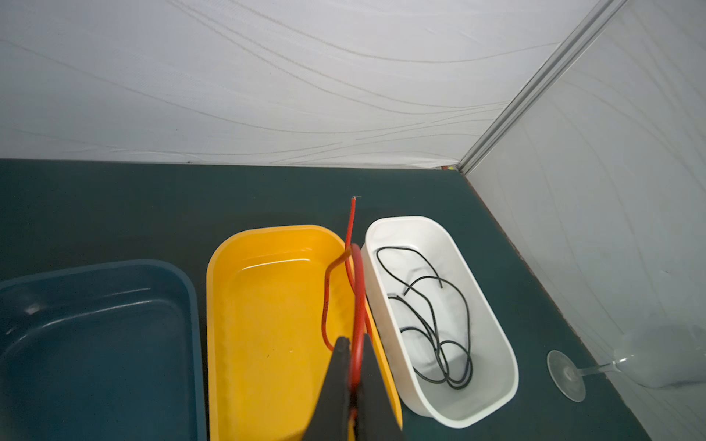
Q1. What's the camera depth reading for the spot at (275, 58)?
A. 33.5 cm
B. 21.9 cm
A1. A

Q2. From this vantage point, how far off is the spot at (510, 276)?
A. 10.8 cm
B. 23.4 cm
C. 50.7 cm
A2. C

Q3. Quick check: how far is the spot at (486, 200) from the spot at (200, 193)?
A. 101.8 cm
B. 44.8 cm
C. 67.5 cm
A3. C

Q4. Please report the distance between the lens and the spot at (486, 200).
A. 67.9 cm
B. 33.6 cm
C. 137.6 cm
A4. A

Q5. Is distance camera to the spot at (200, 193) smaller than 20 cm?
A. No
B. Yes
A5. A

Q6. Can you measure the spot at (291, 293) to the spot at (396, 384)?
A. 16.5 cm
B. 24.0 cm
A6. A

